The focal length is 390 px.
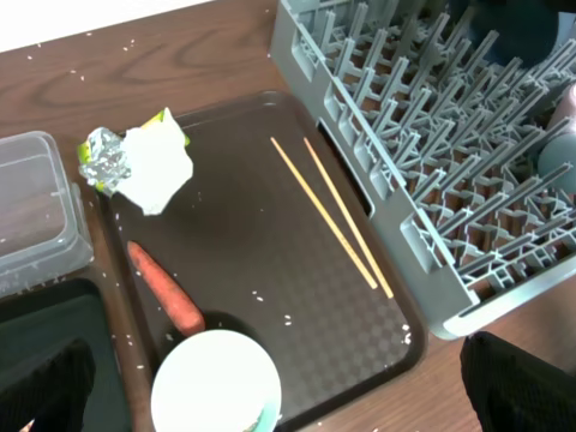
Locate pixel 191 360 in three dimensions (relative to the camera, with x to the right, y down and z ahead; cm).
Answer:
(-9.5, 14.2, 38.0)

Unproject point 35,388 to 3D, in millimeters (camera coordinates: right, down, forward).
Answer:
(-48, 33, 72)

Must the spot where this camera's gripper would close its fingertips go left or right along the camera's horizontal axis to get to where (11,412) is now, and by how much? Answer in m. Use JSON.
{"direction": "left", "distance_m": 0.045}

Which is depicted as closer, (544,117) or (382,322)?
(382,322)

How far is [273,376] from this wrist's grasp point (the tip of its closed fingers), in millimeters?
307

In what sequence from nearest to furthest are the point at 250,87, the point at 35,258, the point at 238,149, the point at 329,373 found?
the point at 35,258 → the point at 329,373 → the point at 238,149 → the point at 250,87

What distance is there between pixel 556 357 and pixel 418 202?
24.3 centimetres

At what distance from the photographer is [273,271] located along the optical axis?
461 mm

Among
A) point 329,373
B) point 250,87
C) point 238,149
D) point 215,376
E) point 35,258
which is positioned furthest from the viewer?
point 250,87

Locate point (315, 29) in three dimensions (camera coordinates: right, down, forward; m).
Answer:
(0.040, -0.282, 0.589)

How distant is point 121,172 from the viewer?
450mm

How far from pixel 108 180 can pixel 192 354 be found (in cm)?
22.3

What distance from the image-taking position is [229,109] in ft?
1.785

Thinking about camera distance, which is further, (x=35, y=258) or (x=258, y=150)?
(x=258, y=150)

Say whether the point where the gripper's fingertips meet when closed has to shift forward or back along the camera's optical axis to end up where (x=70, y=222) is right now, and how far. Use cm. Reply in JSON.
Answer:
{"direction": "forward", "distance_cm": 26.6}

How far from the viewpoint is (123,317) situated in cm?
41.9

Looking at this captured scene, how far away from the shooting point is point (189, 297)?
1.432ft

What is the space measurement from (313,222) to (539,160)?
0.329 metres

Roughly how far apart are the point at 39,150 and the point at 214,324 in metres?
0.263

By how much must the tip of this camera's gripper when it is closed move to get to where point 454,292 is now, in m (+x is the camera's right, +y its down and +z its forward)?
(0.170, 0.043, 0.300)

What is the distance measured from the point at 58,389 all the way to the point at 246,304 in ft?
1.208

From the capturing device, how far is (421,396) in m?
0.428

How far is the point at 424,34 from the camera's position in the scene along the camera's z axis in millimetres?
632

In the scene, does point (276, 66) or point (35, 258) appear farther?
point (276, 66)

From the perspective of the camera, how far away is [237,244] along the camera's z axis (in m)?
0.469

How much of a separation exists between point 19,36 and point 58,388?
0.638 m

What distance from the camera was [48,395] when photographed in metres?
0.076
